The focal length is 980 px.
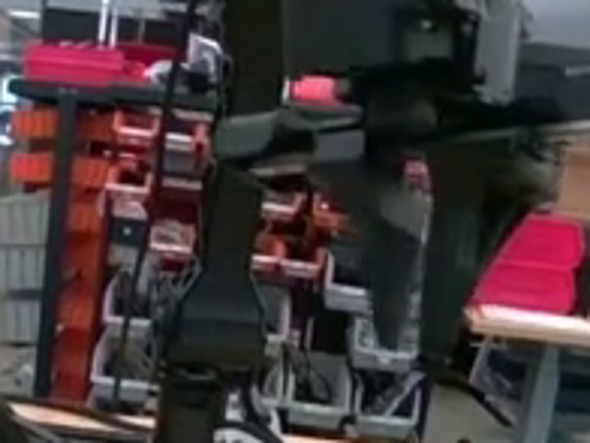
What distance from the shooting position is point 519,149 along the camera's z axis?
382 millimetres

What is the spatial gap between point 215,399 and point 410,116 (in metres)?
0.40

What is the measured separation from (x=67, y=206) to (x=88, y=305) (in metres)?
0.26

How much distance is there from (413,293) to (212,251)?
0.34 m

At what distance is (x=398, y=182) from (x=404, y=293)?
44 mm

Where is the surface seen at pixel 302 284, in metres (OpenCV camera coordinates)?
(0.008, 0.153, 2.322)

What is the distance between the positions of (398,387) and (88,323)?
81.5 cm

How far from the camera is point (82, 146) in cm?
252.4

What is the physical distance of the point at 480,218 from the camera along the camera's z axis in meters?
0.39

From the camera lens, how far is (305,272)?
2297 mm

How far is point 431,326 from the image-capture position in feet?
1.25

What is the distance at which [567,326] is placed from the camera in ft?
7.46

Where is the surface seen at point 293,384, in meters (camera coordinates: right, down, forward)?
(-0.011, 0.390, 2.324)

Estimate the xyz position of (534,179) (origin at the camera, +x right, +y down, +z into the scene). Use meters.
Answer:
(0.088, -0.014, 0.392)

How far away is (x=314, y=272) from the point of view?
2294 mm

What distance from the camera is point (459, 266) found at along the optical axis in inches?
15.11

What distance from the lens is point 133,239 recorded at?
2.45 metres
